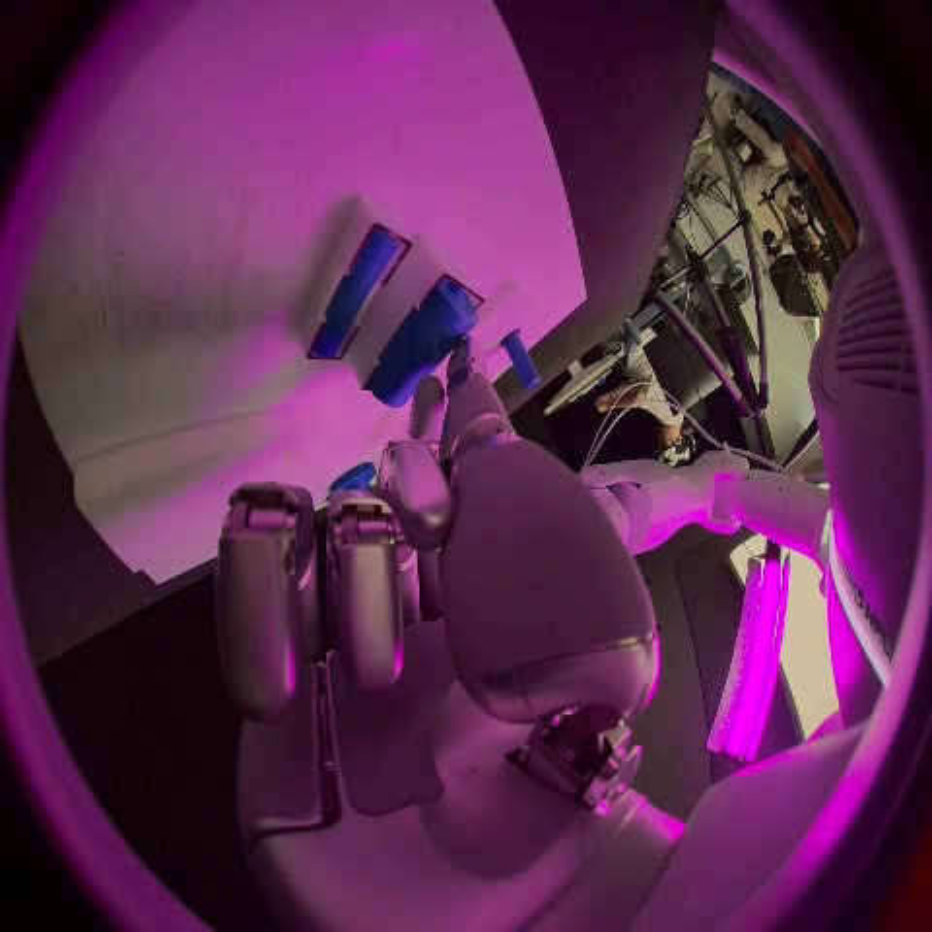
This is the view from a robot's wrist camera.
Of the slimmer blue strip located at x=356, y=286 and the long blue block located at x=418, y=344, the shallower in depth is the slimmer blue strip.
The long blue block located at x=418, y=344 has a width of 2.3 centimeters.
The object referred to as the long blue block located at x=418, y=344 is roughly 6.2 centimeters long.
The vector from the long blue block located at x=418, y=344 to the slimmer blue strip located at x=356, y=286 has a length of 3.7 centimeters.
